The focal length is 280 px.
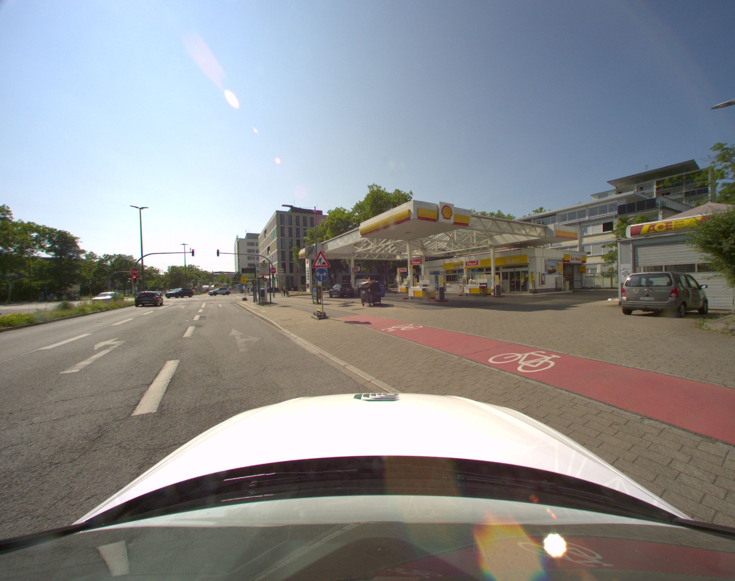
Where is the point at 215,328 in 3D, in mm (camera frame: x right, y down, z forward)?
(-6296, 1574, 11013)

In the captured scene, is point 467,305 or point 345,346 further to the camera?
point 467,305

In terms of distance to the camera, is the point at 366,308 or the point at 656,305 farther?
the point at 366,308

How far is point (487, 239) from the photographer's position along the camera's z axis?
29.3 metres

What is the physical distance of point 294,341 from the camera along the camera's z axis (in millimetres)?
8125

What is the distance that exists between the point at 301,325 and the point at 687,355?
34.0 feet

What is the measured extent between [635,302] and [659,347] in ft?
21.5

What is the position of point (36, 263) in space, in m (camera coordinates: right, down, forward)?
(-68.78, -5.07, 56.20)

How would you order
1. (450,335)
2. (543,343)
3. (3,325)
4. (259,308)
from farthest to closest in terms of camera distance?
(259,308) → (3,325) → (450,335) → (543,343)

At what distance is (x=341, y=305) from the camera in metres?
18.7

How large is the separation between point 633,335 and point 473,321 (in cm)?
399

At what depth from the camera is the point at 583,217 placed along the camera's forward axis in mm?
40200

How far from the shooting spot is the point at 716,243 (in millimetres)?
7134

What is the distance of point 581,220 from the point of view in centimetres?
4039

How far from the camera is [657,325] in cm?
758

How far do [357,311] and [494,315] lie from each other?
6897 mm

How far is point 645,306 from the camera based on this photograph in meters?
9.97

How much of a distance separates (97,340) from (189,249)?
99.8 ft

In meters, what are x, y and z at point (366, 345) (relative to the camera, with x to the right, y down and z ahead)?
(-0.17, 1.40, 6.92)

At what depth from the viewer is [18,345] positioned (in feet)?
25.9

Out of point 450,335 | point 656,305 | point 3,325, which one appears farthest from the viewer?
point 3,325

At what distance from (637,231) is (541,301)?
20.8 feet

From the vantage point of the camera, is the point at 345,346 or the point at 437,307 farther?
the point at 437,307
